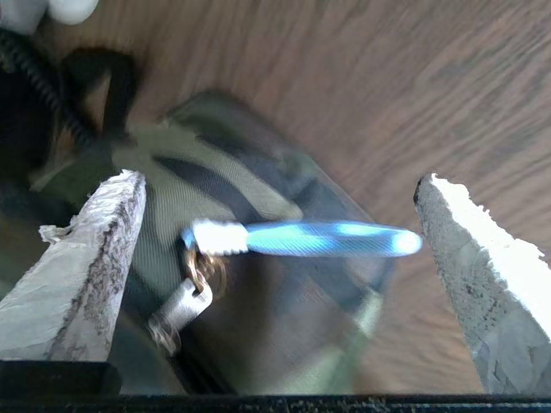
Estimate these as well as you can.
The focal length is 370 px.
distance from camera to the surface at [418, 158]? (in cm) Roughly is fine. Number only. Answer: 23
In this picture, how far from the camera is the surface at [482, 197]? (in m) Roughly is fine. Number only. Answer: 0.23
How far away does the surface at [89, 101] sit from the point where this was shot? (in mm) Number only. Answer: 354
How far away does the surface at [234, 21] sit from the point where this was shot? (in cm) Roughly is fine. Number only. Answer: 25
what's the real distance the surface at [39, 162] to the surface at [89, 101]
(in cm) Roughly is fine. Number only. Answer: 12
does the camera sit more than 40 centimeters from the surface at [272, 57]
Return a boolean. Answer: false
